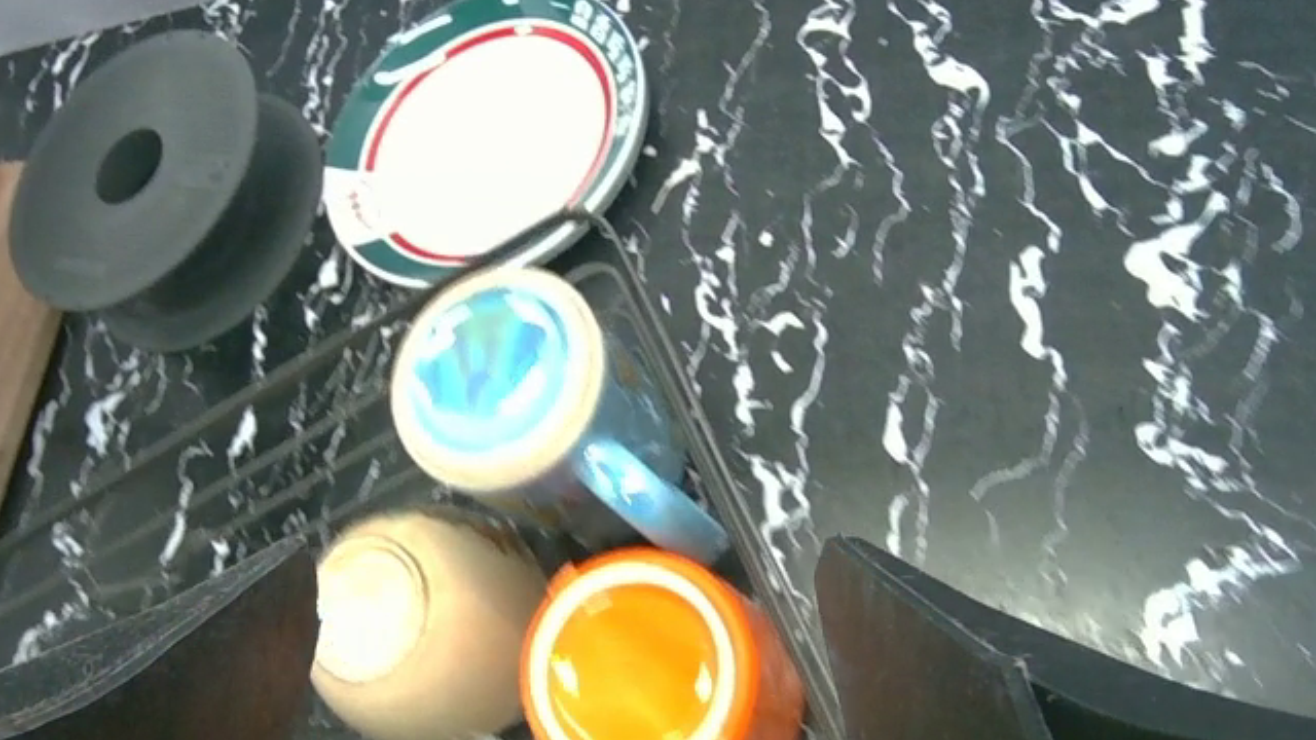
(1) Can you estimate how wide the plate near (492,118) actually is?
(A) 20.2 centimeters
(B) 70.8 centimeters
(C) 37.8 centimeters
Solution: (A)
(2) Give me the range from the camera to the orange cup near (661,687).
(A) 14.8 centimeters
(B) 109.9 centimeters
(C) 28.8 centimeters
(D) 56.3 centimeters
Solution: (C)
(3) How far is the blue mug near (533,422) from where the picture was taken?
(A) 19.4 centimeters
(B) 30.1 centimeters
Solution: (B)
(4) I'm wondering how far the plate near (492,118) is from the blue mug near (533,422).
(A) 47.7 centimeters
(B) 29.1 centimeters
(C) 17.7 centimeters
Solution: (B)
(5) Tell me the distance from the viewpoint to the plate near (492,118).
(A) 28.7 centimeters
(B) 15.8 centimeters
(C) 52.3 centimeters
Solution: (C)
